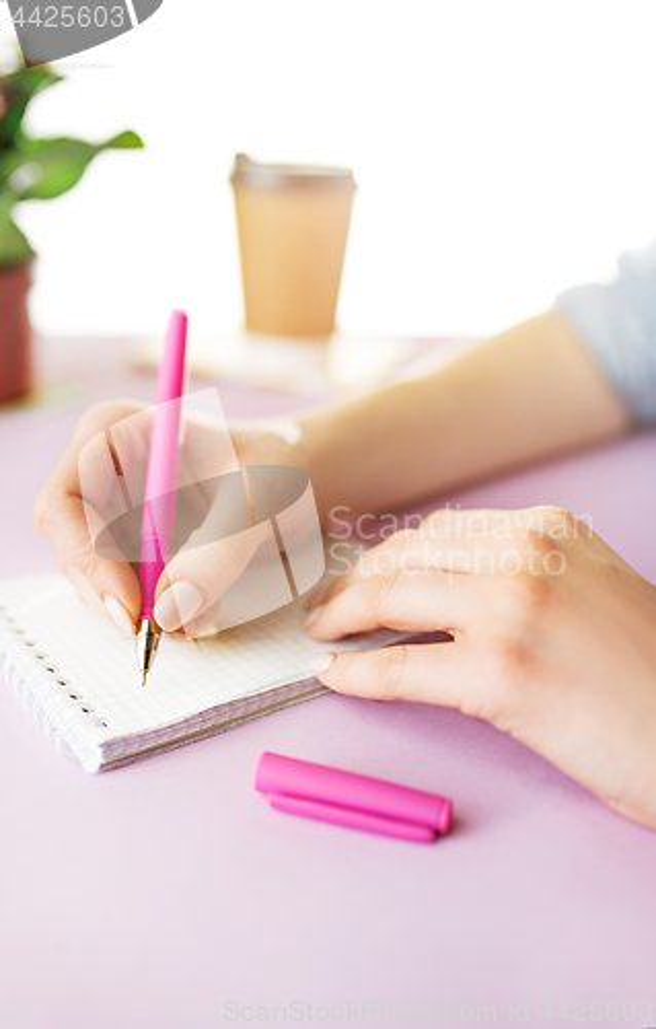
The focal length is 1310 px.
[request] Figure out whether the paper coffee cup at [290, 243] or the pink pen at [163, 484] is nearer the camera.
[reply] the pink pen
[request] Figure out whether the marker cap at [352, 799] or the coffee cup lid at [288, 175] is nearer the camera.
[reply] the marker cap
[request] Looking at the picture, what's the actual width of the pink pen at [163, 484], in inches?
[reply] 0.4 inches
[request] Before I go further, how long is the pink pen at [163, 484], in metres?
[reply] 0.138 metres
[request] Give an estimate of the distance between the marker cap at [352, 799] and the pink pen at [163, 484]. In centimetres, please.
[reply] 14.3 centimetres
